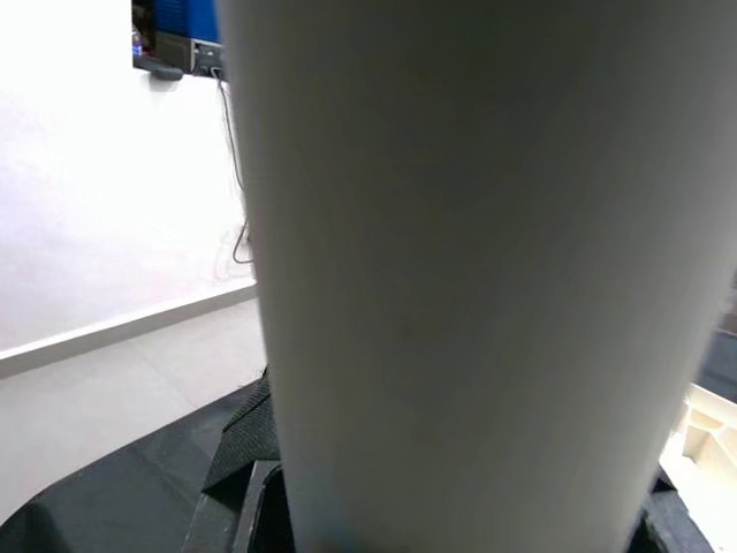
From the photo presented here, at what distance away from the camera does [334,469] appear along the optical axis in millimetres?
60

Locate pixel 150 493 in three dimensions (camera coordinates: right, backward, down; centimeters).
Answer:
(-15.7, -32.6, 15.8)

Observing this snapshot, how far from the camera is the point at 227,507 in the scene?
0.07 metres

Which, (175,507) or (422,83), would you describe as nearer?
(422,83)

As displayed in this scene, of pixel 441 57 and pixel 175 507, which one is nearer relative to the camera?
pixel 441 57

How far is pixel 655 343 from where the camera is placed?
0.05 m

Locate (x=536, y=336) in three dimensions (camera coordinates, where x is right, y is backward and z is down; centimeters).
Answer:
(1.7, -4.9, 0.7)

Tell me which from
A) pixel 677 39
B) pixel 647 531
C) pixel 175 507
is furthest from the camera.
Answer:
pixel 175 507

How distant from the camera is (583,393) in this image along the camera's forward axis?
51mm

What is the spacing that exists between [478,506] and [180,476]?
346mm

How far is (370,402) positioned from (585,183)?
3.3 centimetres

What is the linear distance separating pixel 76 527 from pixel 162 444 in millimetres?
76

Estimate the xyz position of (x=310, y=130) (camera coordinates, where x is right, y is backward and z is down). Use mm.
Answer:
(-6, -46, -14)

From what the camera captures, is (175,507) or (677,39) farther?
(175,507)

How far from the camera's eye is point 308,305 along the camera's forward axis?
52 millimetres

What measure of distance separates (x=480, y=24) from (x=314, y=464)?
2.15 inches

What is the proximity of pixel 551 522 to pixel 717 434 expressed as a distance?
0.52 meters

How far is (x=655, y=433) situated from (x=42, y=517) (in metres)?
0.38

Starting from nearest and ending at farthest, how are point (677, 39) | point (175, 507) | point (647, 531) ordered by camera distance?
point (677, 39) → point (647, 531) → point (175, 507)

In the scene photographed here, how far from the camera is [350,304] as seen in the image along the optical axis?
0.05 metres

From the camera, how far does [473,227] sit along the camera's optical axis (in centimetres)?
4.6

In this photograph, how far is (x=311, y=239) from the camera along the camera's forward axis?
1.93 inches

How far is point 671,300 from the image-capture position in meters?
0.05
